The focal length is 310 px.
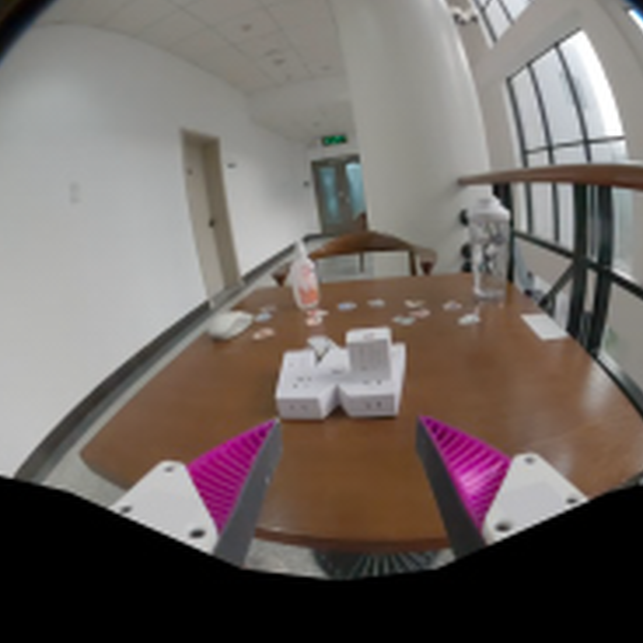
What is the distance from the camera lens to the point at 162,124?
234.6 centimetres

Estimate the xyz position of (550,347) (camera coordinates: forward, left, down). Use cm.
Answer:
(36.0, -33.9, 4.5)

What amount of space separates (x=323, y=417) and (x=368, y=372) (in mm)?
72

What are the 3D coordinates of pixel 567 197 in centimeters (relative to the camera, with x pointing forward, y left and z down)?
(355.3, -415.4, -204.4)

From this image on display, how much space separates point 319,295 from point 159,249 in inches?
96.24

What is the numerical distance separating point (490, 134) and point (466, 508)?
24.402 feet

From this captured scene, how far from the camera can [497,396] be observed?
0.993 ft

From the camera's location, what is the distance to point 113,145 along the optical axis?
1752mm

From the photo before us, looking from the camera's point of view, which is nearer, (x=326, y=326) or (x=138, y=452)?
(x=138, y=452)

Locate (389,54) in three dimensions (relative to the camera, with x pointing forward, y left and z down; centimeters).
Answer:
(121.5, -36.9, -154.1)

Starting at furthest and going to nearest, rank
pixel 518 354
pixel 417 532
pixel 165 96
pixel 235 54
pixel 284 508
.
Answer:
pixel 235 54 > pixel 165 96 > pixel 518 354 > pixel 284 508 > pixel 417 532

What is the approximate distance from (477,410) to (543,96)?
6.437m

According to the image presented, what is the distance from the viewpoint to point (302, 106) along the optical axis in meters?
4.342

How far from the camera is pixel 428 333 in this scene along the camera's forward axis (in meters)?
0.478

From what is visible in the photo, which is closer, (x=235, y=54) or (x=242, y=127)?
(x=235, y=54)

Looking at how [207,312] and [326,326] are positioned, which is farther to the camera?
[207,312]

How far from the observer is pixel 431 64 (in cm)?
117.7

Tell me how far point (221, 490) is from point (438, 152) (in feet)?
5.662

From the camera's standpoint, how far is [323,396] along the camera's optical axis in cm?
32.1

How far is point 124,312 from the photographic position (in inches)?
82.52

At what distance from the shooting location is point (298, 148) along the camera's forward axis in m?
7.039

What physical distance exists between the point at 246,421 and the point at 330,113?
6186 mm

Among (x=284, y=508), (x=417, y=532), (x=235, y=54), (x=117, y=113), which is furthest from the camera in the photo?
(x=235, y=54)
